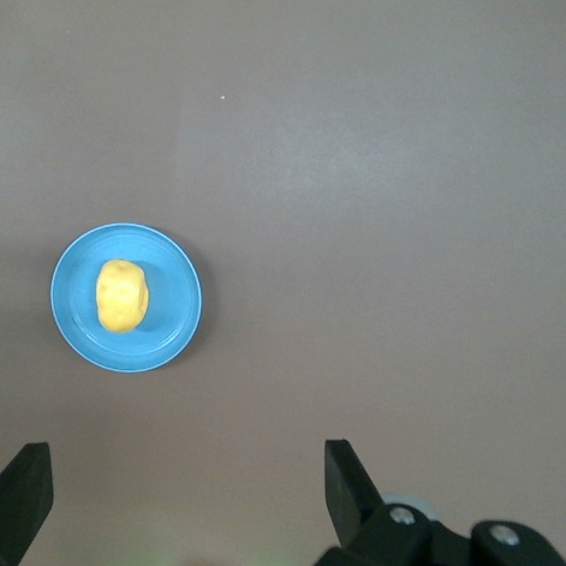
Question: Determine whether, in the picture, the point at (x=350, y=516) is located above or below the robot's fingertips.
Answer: below

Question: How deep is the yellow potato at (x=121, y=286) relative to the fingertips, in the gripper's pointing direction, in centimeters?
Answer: 40.1 cm

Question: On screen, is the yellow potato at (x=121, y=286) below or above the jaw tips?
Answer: above

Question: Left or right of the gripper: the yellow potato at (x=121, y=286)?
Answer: left

